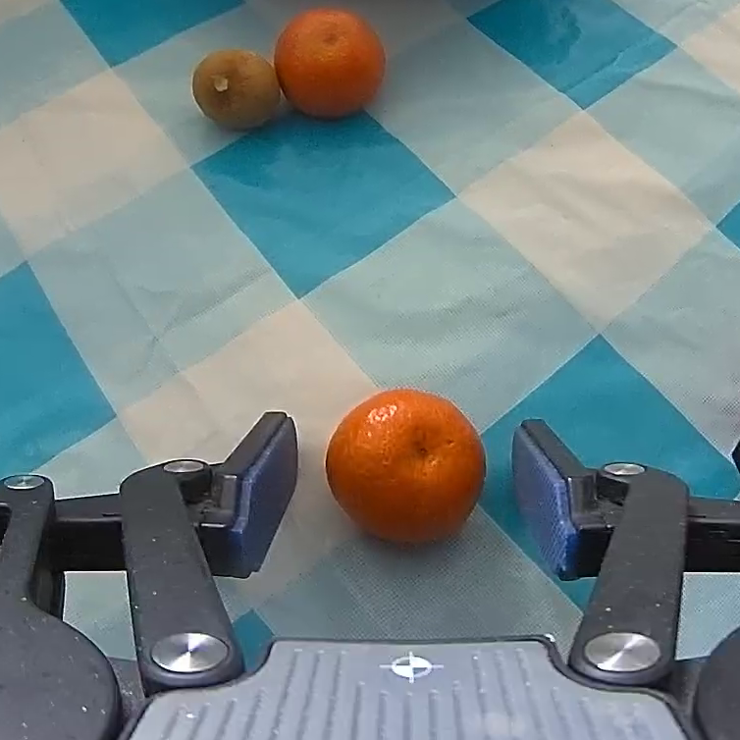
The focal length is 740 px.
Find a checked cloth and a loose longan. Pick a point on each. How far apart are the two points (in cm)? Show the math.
Checked cloth: at (315, 213), depth ≈ 20.4 cm
Loose longan: at (237, 87), depth ≈ 20.2 cm
Gap in the image plane ≈ 4.3 cm
Depth gap = 20.4 - 20.2 = 0.2 cm
Total distance = √(gap in the image plane² + depth gap²) = √(4.3² + 0.2²) = 4.3 cm
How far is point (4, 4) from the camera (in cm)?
24.8
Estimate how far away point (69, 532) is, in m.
0.088
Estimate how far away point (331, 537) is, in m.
0.157
